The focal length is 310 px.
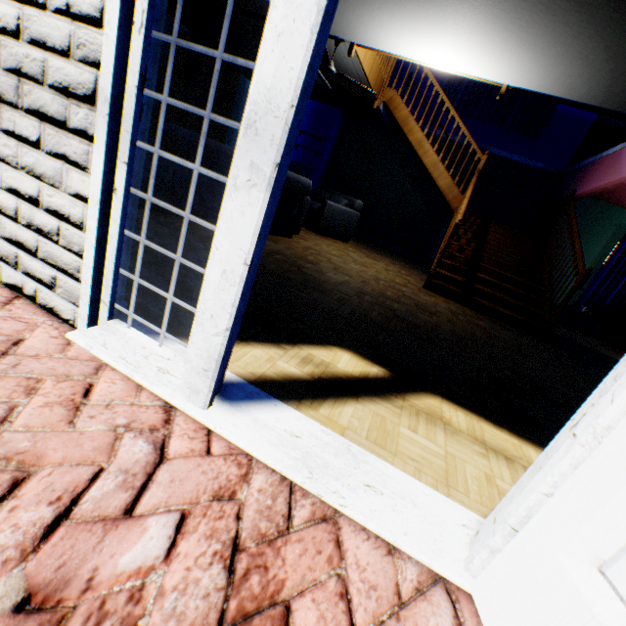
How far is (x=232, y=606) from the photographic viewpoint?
84cm

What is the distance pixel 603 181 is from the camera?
5.91 m

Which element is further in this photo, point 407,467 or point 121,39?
point 407,467

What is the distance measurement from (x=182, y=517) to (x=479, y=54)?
5792 mm

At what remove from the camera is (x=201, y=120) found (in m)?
8.92

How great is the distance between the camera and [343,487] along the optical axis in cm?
117

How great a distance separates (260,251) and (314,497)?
3.20ft

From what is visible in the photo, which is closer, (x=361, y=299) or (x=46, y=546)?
(x=46, y=546)

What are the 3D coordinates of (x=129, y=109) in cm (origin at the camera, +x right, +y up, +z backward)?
(-65, 73, -112)

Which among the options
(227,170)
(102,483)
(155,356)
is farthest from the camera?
(227,170)

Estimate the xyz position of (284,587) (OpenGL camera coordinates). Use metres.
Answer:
(-0.09, -0.81, -0.92)

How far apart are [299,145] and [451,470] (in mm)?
10256

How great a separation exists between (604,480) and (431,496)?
0.68 metres

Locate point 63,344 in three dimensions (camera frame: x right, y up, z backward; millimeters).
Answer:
(-1172, -149, -1468)

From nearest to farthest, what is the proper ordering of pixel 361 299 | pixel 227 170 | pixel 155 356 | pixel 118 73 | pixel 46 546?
1. pixel 46 546
2. pixel 118 73
3. pixel 155 356
4. pixel 361 299
5. pixel 227 170

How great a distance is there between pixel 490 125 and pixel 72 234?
415 inches

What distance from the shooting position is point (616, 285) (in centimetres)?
845

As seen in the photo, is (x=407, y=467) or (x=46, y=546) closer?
(x=46, y=546)

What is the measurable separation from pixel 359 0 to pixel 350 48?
1.23 m

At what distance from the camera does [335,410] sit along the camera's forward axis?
158cm

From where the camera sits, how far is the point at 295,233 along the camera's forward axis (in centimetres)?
546

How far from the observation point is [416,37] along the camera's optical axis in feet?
14.2

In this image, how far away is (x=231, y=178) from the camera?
1046 mm
